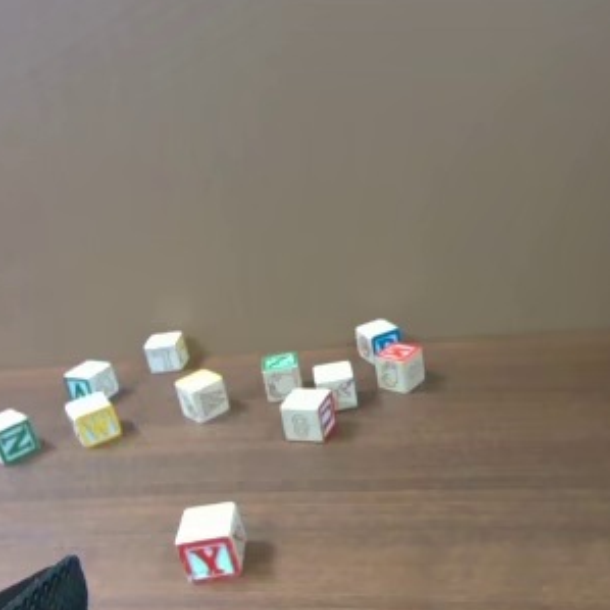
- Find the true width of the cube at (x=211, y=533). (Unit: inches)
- 1.4in
